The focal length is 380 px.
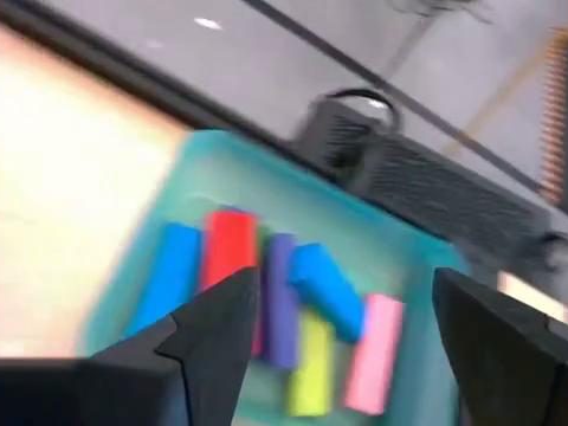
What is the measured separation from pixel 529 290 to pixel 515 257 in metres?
0.46

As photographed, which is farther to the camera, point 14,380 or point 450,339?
point 450,339

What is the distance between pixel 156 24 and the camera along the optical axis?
1.28 meters

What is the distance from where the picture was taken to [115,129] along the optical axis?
0.25m

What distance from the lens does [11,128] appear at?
0.762 feet

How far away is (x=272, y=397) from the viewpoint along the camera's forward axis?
0.760 ft

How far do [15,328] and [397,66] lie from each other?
1748 mm

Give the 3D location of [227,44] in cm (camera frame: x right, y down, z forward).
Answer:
(-19.5, -59.2, 136.1)

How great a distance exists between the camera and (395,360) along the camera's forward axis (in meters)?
0.26

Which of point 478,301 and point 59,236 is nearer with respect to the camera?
point 478,301

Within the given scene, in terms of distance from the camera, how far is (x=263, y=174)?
22.7 cm

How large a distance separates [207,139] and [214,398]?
0.15 meters

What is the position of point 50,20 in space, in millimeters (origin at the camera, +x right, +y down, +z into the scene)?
(-144, -119, 246)

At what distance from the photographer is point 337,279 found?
236 mm

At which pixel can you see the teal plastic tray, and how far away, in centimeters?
(426, 253), 25.1 centimeters

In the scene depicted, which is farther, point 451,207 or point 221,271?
point 451,207

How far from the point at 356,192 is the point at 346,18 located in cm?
162.3

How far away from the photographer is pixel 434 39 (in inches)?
73.00
